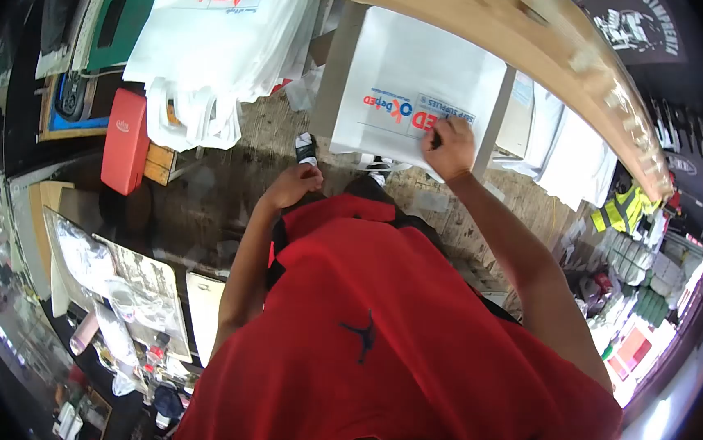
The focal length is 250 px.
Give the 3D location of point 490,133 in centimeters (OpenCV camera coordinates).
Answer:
(29.1, -17.5, 44.7)

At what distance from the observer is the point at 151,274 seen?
60.7cm

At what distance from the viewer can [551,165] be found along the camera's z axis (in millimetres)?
696

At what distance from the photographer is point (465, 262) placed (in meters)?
1.60

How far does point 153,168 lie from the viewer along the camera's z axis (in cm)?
77.0

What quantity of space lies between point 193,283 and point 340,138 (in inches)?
23.56

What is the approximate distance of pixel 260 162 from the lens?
126.0 centimetres

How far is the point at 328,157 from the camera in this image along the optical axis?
130.8 centimetres

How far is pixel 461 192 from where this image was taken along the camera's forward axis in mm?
419

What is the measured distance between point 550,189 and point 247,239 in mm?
924

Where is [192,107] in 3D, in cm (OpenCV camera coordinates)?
(-30.2, -20.8, 37.4)

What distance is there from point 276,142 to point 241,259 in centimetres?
97.1

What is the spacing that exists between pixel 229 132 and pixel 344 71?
0.26 meters

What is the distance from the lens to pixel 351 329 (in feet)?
0.74

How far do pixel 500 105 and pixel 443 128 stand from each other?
0.533ft

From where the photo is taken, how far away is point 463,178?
41.3 cm

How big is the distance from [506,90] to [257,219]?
55.1 cm

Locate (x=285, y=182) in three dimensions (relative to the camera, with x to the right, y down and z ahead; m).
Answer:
(-0.120, -0.067, 0.450)
